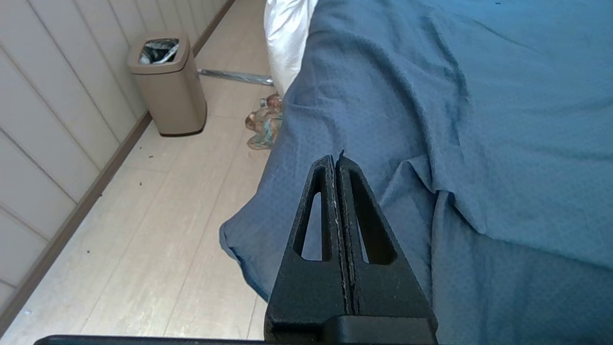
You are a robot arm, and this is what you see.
Out of the point at column 240, row 44 and the slate-blue sheet at column 479, row 120, which is closer in? (Use None if it's out of view.) -> slate-blue sheet at column 479, row 120
The point at column 180, row 107 closer than 90 inches to the lens? Yes or no? -> yes
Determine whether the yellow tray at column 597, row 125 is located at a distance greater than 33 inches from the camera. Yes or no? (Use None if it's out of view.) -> None
Any idea how far the point at column 349, row 259 is from the point at column 367, row 52? Measure in inches. Just the number. -> 15.2
